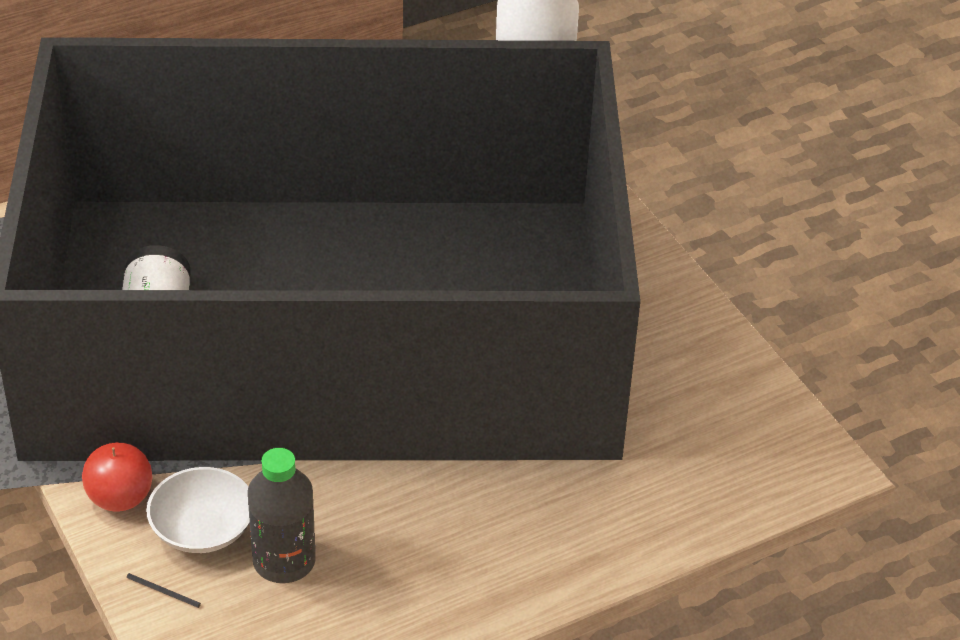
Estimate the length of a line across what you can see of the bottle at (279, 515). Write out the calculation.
True size ≈ 5.9 cm
Endpoints: (249, 517), (313, 513)
Apparent size = sqrt((313 - 249)^2 + (517 - 513)^2) = 64 px
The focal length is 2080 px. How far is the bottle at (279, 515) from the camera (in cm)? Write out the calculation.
Depth = focal length * true size / apparent size = 2080 * 5.9 / 64 = 191.8 cm
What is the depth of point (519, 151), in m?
2.296
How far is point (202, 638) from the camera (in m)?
1.908
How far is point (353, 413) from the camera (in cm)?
202.1
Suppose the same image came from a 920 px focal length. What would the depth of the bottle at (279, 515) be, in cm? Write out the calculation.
Depth = focal length * true size / apparent size = 920 * 5.9 / 64 = 84.8 cm
